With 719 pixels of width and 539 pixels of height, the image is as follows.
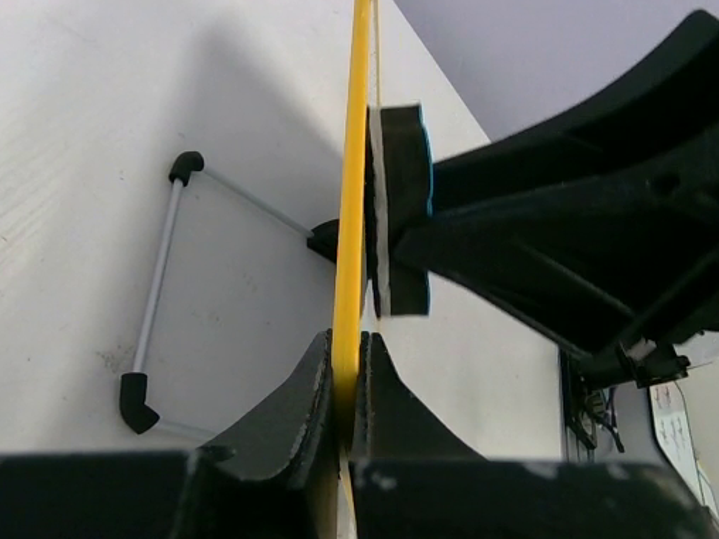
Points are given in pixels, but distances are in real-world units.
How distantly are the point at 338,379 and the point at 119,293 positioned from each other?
0.183 meters

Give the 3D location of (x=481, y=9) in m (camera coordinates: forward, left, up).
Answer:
(0.744, -0.164, 0.348)

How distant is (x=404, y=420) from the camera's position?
0.088 m

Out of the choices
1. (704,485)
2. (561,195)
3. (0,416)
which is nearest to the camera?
(561,195)

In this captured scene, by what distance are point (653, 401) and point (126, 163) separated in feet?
3.301

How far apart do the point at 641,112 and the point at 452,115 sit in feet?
1.820

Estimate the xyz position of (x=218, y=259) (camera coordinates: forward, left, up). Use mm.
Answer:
(313, 78, 5)

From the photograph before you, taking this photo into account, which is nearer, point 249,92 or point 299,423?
point 299,423

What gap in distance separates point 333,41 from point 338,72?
40mm

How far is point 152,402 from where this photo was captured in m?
0.249

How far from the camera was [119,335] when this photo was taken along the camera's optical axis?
0.250 m

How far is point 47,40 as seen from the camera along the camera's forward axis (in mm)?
281

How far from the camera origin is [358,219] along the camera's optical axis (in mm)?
144

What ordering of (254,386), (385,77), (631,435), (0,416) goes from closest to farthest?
(0,416)
(254,386)
(385,77)
(631,435)

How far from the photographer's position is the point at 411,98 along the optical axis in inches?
24.78

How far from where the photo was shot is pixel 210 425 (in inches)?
10.55

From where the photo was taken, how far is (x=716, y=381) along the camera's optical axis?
4.210 ft

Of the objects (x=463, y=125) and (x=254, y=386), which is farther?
(x=463, y=125)

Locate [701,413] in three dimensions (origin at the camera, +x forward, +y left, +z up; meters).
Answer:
(1.240, -0.786, -0.331)

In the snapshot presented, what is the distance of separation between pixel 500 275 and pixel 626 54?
0.704 metres

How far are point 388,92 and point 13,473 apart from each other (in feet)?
1.937

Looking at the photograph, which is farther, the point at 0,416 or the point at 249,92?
the point at 249,92

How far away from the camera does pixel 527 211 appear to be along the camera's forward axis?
169 mm
